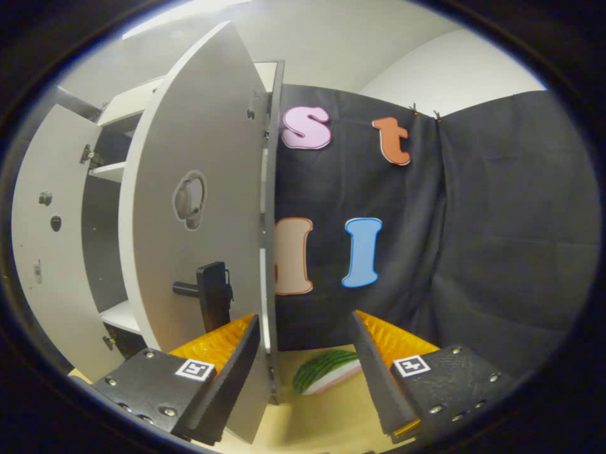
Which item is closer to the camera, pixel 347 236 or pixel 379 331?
pixel 379 331

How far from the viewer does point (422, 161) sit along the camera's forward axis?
81.2 centimetres

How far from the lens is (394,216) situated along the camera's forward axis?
0.800m

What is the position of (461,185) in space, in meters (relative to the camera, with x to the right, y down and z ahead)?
(0.765, -0.236, 0.742)

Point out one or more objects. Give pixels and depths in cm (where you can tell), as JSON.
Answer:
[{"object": "dark handle", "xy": [209, 293]}, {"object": "striped melon slice", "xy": [327, 371], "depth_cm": 50.5}]

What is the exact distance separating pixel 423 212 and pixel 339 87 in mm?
2250

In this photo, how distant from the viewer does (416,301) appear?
0.854m

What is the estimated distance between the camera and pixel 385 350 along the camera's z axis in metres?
0.082

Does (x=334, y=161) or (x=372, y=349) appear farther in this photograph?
(x=334, y=161)

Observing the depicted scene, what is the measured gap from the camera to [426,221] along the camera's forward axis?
31.79 inches

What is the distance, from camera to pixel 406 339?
8.8 centimetres

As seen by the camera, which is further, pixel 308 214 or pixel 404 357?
pixel 308 214

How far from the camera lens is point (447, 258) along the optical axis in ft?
2.636

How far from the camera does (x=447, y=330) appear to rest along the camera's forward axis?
67.7 cm

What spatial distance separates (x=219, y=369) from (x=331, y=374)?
65.8 cm

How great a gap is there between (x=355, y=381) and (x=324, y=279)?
513 millimetres

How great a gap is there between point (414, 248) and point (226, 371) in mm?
926

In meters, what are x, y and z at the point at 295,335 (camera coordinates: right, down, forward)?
(-0.033, 0.534, 0.759)
